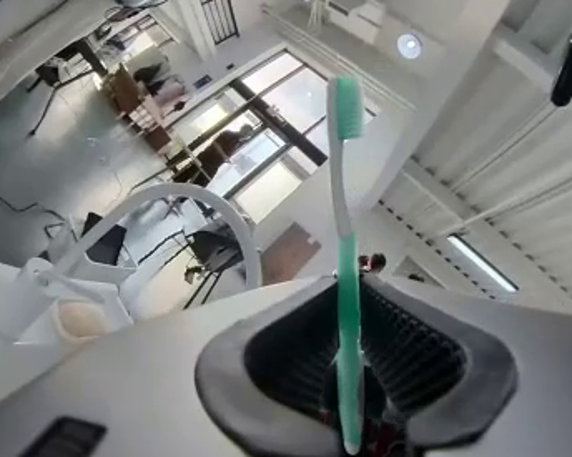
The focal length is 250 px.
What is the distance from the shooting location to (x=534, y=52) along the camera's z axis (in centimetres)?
71.3

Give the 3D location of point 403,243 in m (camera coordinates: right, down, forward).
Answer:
(2.186, 0.367, 4.482)

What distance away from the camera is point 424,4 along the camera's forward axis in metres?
3.02

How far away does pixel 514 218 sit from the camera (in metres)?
2.00

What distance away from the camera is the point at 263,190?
5.29m

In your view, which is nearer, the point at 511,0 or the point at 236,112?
the point at 511,0

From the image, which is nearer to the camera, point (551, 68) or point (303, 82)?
point (551, 68)

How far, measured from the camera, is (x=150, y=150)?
198.24 inches

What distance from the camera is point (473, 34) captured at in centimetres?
83.2

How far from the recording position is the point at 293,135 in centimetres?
533.4

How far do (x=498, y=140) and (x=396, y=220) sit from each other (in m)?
3.13

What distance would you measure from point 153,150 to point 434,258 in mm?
6142

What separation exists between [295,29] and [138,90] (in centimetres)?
391.5

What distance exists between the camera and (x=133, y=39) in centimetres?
551.0

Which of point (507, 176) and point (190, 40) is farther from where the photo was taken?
point (190, 40)

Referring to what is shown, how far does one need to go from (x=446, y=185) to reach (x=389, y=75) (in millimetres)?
3514

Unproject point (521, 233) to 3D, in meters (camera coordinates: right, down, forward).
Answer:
(2.565, 0.235, 2.078)
